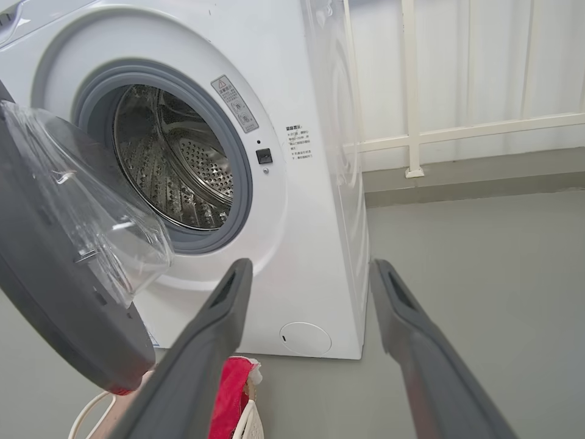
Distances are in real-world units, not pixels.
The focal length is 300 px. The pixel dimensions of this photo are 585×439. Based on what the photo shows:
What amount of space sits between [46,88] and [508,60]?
1.272m

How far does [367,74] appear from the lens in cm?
105.3

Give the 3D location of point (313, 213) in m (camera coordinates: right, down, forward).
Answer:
(0.028, -0.010, 0.432)

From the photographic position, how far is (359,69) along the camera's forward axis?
104.9 cm

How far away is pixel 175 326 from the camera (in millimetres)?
656

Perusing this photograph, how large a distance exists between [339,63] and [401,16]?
25.23 inches

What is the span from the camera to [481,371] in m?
0.499

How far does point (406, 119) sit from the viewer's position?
109.3 centimetres

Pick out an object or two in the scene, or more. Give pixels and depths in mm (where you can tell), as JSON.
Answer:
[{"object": "machine", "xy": [308, 183], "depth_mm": 412}, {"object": "basket", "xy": [253, 426]}, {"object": "small round hatch", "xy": [304, 338], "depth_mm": 568}, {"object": "white railing", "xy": [460, 128], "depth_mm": 1064}]

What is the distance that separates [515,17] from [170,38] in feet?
3.629

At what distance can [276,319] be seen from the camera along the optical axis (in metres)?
0.564

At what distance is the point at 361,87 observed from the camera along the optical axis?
1.077m

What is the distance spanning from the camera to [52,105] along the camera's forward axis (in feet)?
1.539

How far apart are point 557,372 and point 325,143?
537 millimetres

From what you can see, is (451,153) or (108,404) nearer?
(108,404)

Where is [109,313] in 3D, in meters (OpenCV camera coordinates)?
(-0.154, 0.079, 0.249)

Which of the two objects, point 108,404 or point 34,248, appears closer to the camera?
point 34,248

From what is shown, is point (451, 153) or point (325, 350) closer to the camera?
point (325, 350)
